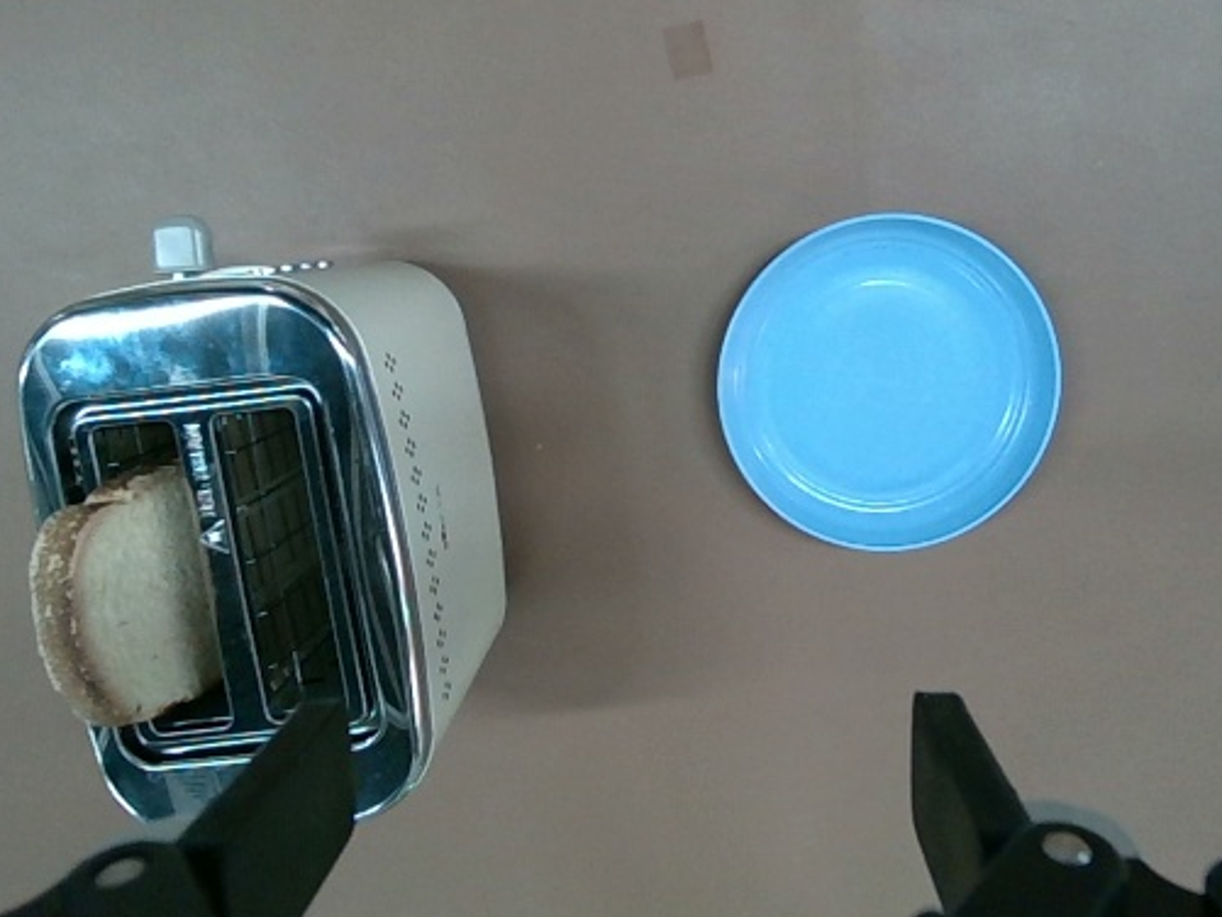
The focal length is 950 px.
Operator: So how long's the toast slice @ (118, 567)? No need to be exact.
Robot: 10 cm.
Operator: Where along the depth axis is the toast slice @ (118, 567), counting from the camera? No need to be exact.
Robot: The depth is 38 cm.
